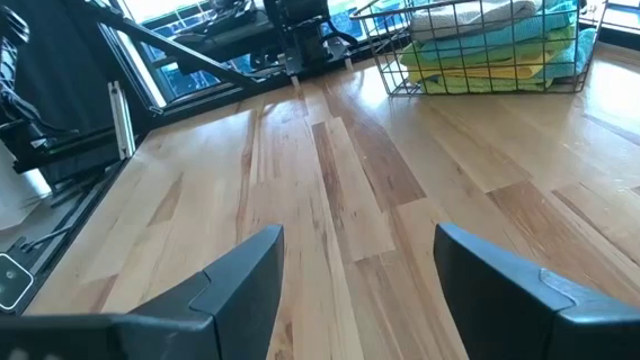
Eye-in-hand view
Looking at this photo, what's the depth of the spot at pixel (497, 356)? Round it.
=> The camera is 7 cm from the spot at pixel (497, 356).
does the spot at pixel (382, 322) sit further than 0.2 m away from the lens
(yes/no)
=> yes
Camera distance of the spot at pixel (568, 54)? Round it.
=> The camera is 39 cm from the spot at pixel (568, 54).
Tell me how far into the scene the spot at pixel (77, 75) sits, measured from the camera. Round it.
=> 70 cm.
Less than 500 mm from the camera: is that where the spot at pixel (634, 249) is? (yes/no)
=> yes
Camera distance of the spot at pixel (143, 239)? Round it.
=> Close to 41 cm.
